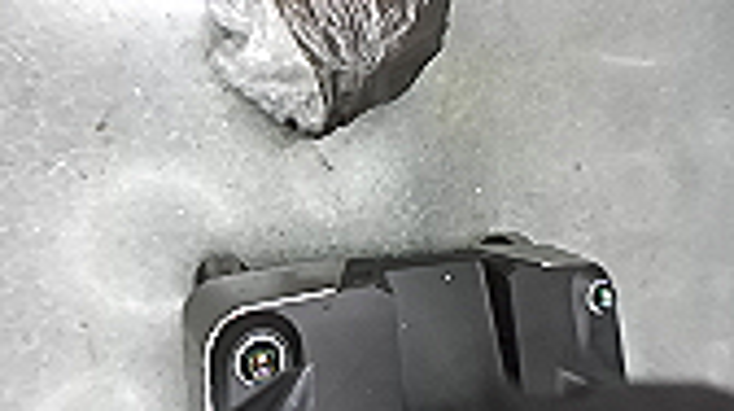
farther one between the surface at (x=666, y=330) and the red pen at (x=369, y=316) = Can't see any red pen.
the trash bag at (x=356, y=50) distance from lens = 549 millimeters.
